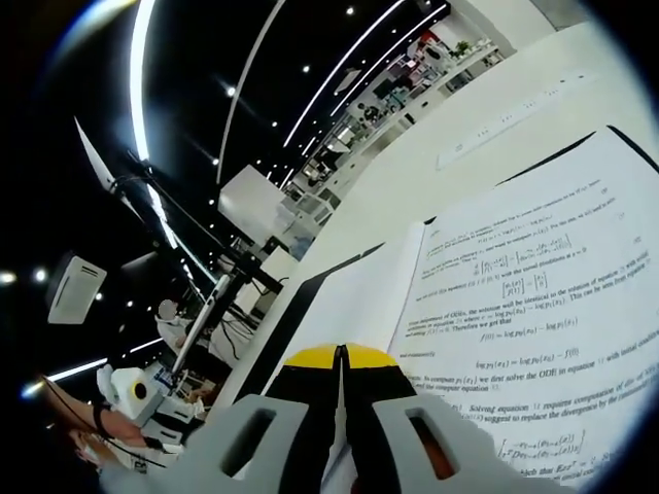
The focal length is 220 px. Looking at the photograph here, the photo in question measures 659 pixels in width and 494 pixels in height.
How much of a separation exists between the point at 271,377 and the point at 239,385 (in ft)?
0.453

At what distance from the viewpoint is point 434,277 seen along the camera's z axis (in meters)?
0.126

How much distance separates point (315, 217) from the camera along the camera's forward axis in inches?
133.23

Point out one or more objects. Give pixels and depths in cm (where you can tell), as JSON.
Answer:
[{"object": "blank page", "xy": [360, 298], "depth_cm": 18.8}, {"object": "printed page", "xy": [525, 310]}]

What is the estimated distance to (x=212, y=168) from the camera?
11.799ft

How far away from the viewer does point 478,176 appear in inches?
6.49

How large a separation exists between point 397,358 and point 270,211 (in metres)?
4.495

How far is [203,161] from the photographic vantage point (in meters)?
3.199

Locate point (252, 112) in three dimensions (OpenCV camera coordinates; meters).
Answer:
(-1.649, -2.701, 3.369)

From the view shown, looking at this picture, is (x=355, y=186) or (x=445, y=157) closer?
(x=445, y=157)

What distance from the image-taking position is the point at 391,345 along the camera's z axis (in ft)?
0.383

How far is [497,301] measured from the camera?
0.077m

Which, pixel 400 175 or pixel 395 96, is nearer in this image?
pixel 400 175

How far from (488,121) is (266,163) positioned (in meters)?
5.695

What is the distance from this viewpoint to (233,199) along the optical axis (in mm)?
4113

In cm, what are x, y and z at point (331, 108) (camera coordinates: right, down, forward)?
(-18.0, -386.1, 496.4)

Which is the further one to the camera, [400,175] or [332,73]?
[332,73]

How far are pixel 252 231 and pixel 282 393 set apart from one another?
4823 millimetres
